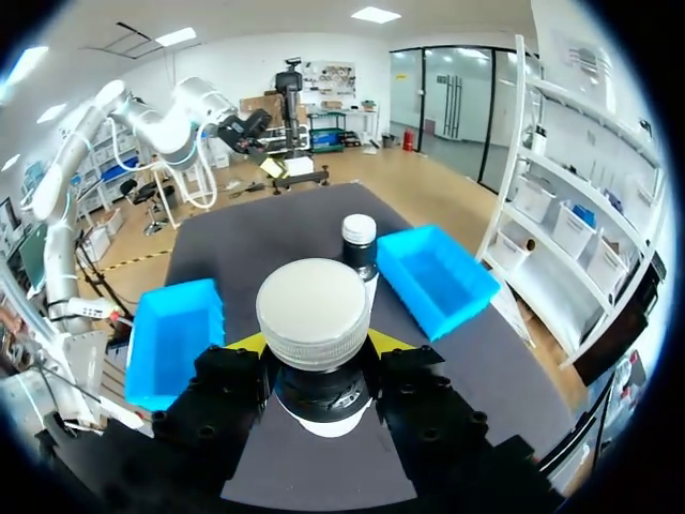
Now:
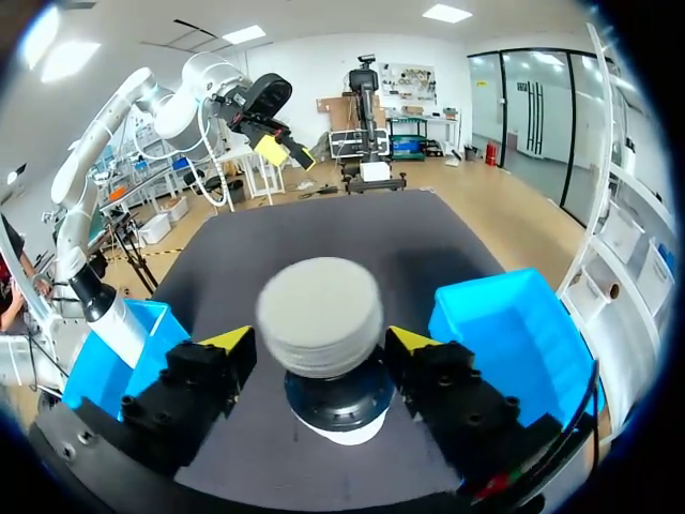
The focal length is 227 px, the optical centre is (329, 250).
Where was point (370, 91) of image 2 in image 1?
[295, 92]
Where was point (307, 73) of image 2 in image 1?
[232, 72]
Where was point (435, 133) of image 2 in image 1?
[353, 124]
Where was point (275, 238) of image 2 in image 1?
[253, 229]
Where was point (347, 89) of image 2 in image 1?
[271, 89]
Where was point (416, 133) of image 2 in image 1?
[335, 126]
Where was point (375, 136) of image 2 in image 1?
[297, 133]
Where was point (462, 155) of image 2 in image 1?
[380, 144]
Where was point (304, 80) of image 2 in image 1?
[229, 80]
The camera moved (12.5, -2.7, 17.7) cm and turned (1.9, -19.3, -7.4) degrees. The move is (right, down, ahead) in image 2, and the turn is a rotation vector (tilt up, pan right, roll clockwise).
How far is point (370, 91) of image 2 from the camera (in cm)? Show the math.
Same point in image 1: (295, 92)
Lens distortion: too large to triangulate
Estimated depth ≈ 188.6 cm
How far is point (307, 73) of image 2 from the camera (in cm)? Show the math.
Same point in image 1: (232, 72)
Lens distortion: too large to triangulate
Estimated depth ≈ 318.3 cm
